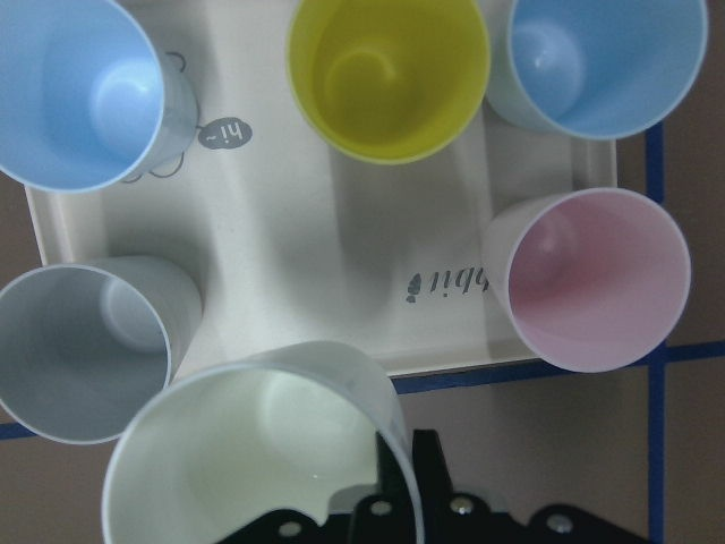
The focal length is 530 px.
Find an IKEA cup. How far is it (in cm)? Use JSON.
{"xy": [587, 266], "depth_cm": 27.3}
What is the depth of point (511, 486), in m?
0.33
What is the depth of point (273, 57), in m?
0.26
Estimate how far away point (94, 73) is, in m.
0.26
